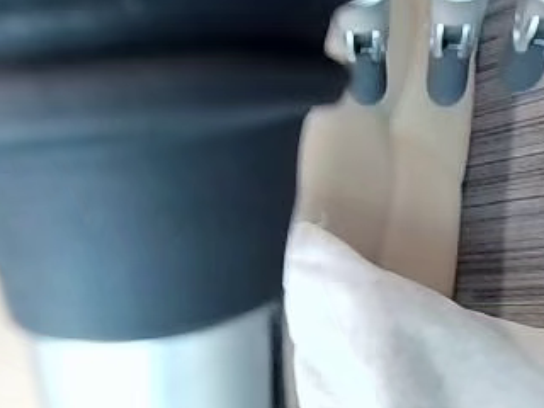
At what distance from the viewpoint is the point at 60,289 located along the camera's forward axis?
0.237ft

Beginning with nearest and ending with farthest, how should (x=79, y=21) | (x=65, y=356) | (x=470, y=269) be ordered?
(x=79, y=21)
(x=65, y=356)
(x=470, y=269)

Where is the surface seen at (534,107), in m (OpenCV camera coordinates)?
(0.373, -0.139, 0.683)

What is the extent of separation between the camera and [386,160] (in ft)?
1.726

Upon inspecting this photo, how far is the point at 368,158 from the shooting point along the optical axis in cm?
50.1

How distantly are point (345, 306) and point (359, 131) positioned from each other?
0.241 metres

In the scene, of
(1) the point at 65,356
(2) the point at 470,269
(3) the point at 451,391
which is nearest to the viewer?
(1) the point at 65,356

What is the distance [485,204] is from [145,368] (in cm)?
68.1

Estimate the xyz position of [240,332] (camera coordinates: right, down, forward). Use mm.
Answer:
(-4, 19, 77)

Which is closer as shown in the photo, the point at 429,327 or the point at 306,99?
the point at 306,99

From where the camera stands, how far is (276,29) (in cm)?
6.2

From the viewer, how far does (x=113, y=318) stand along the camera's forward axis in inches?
2.85

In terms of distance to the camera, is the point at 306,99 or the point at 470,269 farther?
the point at 470,269

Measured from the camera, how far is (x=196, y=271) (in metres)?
0.070

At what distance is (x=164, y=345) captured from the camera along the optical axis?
0.074 m

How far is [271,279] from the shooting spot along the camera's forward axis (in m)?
0.076

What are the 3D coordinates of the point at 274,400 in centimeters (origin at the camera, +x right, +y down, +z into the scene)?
(0.1, 3.3, 8.7)

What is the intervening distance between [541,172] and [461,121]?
127mm

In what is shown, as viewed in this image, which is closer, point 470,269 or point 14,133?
point 14,133

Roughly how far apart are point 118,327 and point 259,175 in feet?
0.092

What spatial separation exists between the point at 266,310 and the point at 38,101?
1.59 inches

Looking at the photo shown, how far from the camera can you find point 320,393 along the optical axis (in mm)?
316
